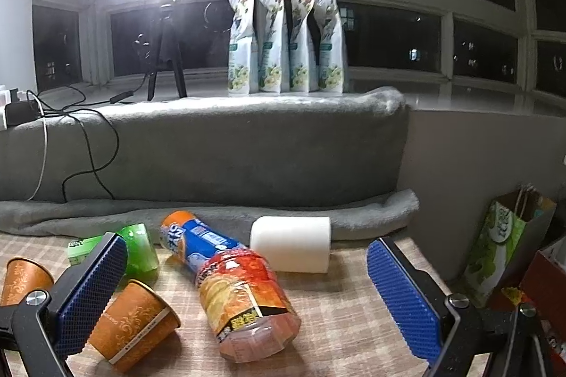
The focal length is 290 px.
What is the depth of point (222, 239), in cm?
33.4
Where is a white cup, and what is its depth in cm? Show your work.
Position in the image: (291, 244)
Opposite edges: (249, 243), (331, 245)
Size in the image = √((331 − 249)² + (245 − 243)²) = 82 px
Actual size ≈ 9.7 cm
Depth = focal length × actual size ÷ size in the image = 290 × 9.7 ÷ 82 = 34.3 cm
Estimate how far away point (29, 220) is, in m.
0.415
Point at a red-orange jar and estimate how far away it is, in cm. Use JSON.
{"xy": [246, 305], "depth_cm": 22.0}
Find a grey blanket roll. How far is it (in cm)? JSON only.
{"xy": [196, 211], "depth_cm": 41.7}
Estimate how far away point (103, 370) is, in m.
0.208
